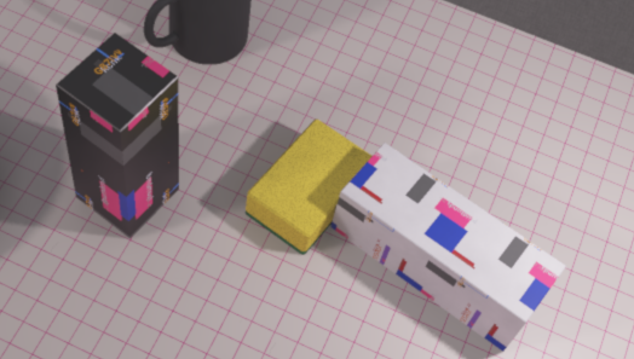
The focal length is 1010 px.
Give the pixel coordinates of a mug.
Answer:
[202, 15]

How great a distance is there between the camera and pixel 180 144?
0.964 meters

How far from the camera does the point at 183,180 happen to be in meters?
0.945

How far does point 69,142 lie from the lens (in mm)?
834

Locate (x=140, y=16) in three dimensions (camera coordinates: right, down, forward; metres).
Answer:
(-0.181, -0.168, 1.035)

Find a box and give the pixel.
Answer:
(121,133)

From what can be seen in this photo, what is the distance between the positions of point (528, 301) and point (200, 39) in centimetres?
39.4

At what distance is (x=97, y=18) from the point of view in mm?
1028

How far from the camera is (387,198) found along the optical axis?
0.881 metres

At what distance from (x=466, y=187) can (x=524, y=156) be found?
0.072m

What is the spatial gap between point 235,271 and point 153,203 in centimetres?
9.6

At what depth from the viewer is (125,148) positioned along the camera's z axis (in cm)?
77.8

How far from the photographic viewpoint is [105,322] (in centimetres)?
86.7

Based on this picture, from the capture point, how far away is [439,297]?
35.46 inches

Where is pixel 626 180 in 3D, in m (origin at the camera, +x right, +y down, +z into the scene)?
(0.298, 0.001, 1.002)
